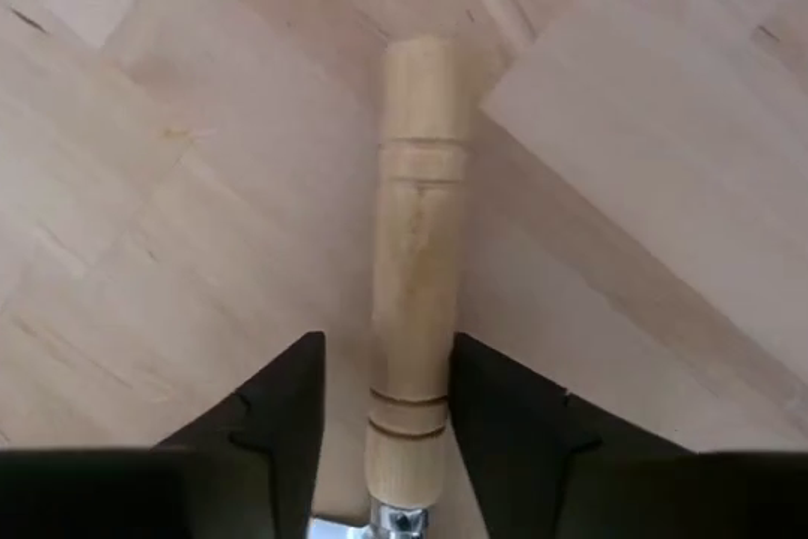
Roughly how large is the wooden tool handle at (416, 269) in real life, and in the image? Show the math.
Real size: about 9.1 cm
Endpoints: (404, 506), (429, 38)
Size in the image = sqrt((429 - 404)^2 + (506 - 38)^2) = 469 px
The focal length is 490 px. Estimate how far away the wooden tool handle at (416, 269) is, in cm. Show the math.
Distance from the camera = focal length * real size / size in the image = 490 * 9.1 / 469 = 9.5 cm
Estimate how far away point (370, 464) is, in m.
0.10
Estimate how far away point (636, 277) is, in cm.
10.6
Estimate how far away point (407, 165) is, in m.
0.09
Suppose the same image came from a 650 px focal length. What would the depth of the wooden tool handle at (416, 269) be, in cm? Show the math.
Distance from the camera = focal length * real size / size in the image = 650 * 9.1 / 469 = 12.6 cm
